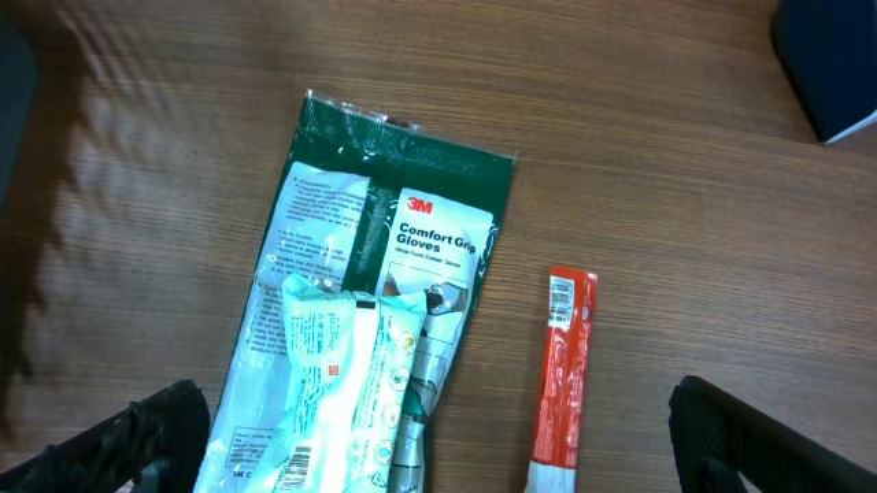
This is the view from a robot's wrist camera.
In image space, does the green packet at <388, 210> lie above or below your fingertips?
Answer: above
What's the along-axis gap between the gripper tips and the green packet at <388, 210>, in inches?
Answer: 7.2
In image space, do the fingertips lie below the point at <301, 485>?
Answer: no
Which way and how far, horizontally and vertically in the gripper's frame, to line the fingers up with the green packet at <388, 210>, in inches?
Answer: 1.2 left; 1.0 down
